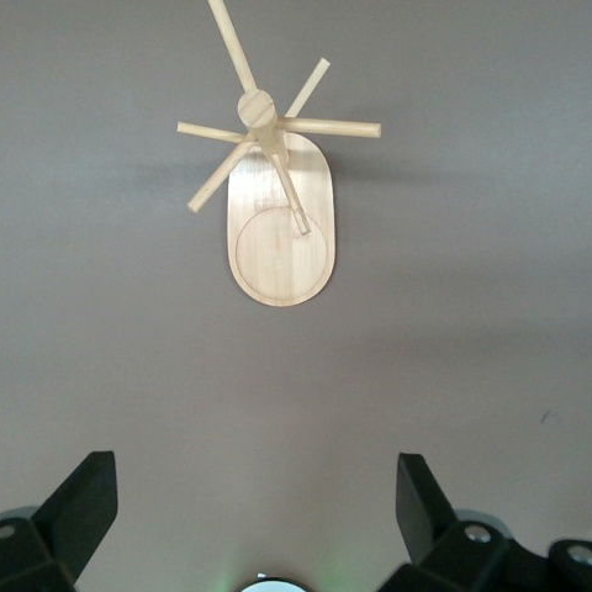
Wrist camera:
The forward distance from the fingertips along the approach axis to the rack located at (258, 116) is nineteen centimetres.
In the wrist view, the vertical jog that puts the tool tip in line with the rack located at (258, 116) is eighteen centimetres up.
